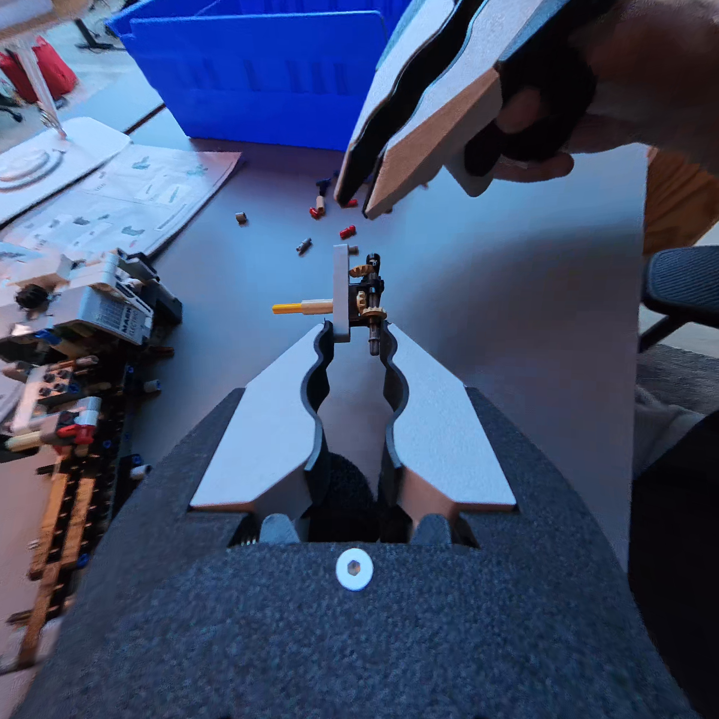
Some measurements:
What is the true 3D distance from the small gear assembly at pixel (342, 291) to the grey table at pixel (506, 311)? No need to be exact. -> Around 12 cm, point to point.
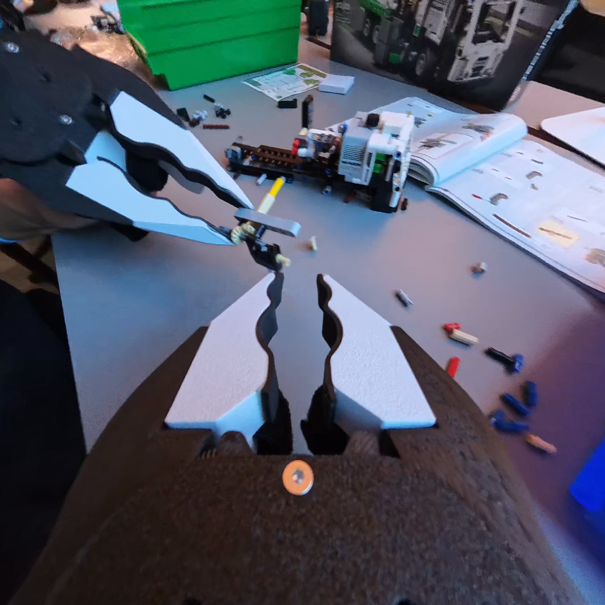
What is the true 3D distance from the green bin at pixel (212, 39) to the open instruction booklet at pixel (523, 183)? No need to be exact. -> Around 52 cm, point to point.
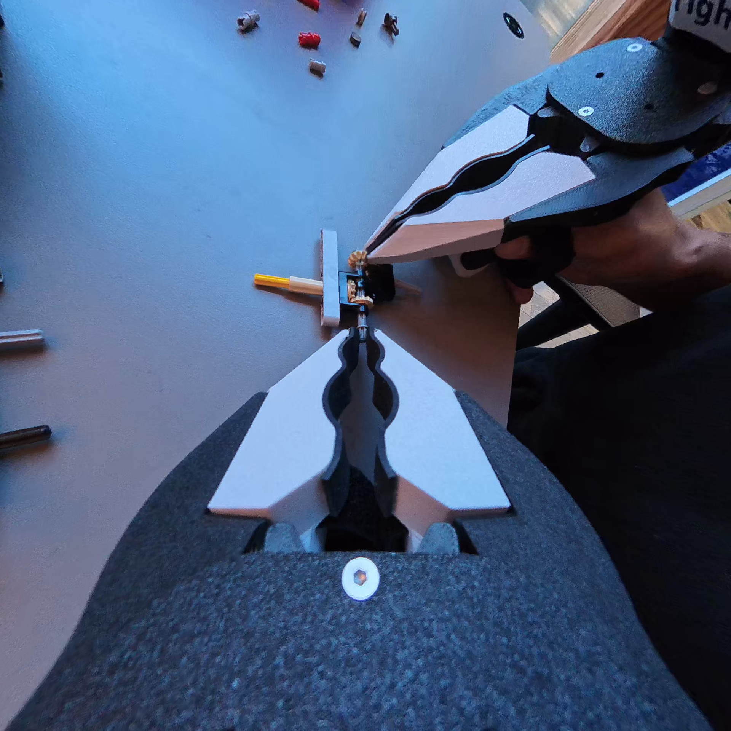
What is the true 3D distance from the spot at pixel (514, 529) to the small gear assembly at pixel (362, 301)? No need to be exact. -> Around 12 cm, point to point.
